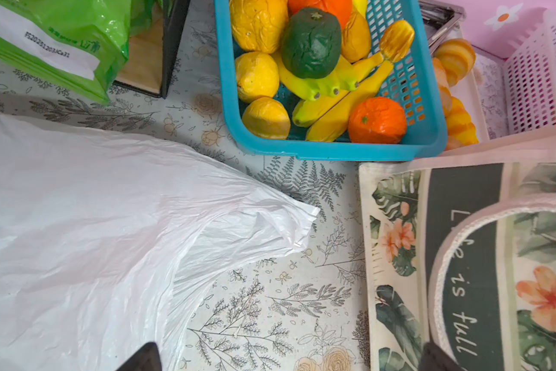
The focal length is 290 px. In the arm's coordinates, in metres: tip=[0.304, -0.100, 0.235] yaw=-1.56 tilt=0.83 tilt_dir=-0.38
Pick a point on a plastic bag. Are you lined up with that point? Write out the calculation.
Plastic bag: pixel (24, 236)
Spot straight below the gripper: (203, 309)
Gap right in the picture ~ -0.150 m
Gap up in the picture ~ 0.061 m
Picture right, in the arm's axes = (cos(yaw), sin(yaw)) = (cos(-1.56), sin(-1.56)) = (0.011, -1.000)
Picture up, in the arm's axes = (-sin(yaw), cos(yaw)) = (1.000, 0.011)
Move = gap right * picture right + gap up * picture up = -0.150 * (0.011, -1.000) + 0.061 * (1.000, 0.011) = (0.059, 0.151) m
Target = tip + move = (0.304, -0.100) + (0.059, 0.151) = (0.363, 0.051) m
Distance to move = sqrt(0.059**2 + 0.151**2) = 0.162 m
Lined up (within 0.02 m)? 0.162 >= 0.02, so no
